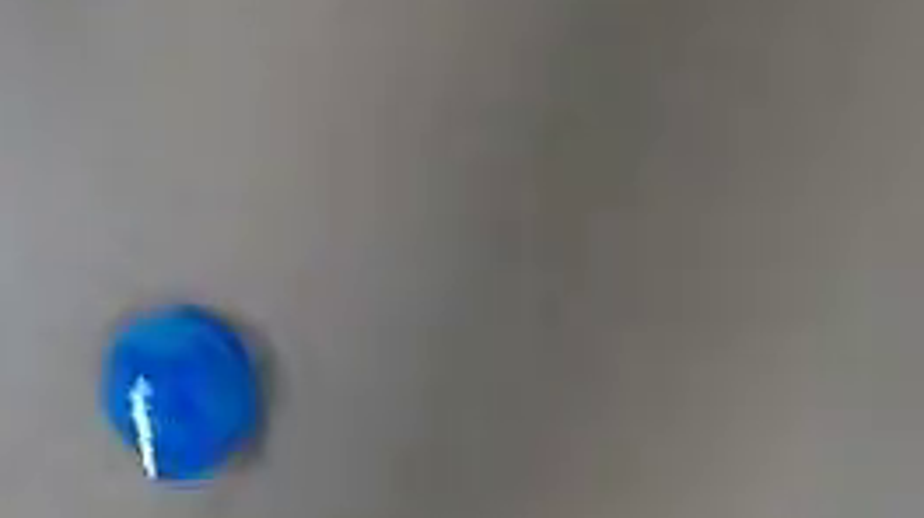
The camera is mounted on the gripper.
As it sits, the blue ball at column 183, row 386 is 35 millimetres tall.
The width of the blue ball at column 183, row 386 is 60 millimetres.
